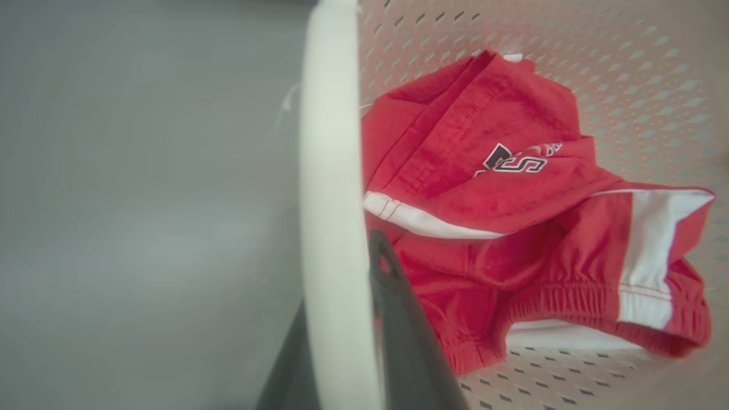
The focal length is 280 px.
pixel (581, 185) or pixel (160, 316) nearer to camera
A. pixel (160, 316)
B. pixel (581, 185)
B
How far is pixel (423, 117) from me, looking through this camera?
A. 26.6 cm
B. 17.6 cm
B
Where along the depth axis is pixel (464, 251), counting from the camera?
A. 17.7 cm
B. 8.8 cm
A
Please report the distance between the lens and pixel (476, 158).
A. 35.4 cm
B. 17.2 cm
B
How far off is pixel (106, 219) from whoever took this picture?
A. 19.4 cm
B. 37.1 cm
A
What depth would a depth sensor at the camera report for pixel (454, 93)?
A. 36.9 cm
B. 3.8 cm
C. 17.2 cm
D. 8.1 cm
C
